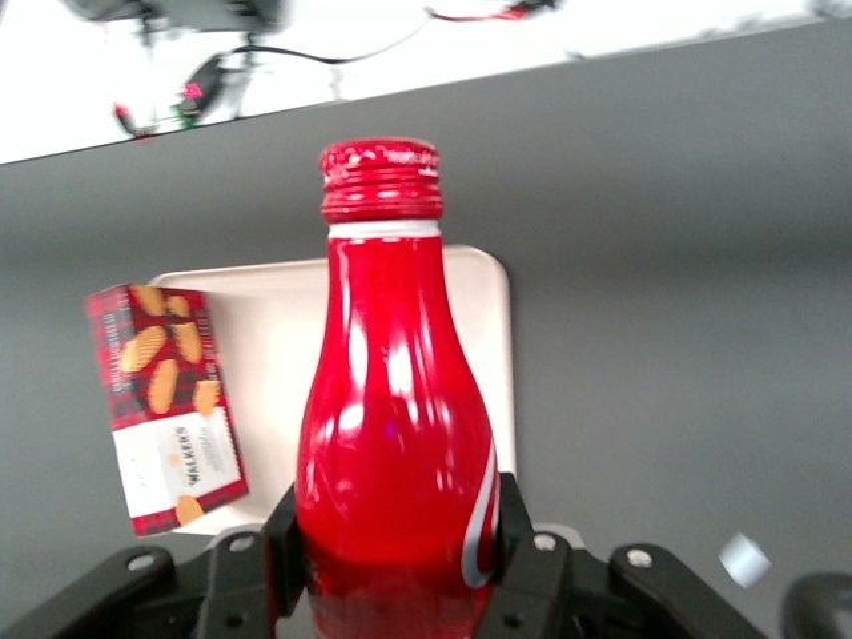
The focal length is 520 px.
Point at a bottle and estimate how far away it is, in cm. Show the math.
Pixel: (397, 489)
Edge pixels: (312, 388), (477, 388)
Size in the image = 477 − 312 = 165 px
Real size ≈ 3.9 cm
Depth = focal length × real size ÷ size in the image = 520 × 3.9 ÷ 165 = 12.3 cm
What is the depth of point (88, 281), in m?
0.570
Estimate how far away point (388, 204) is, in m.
0.110
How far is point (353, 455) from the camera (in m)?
0.114
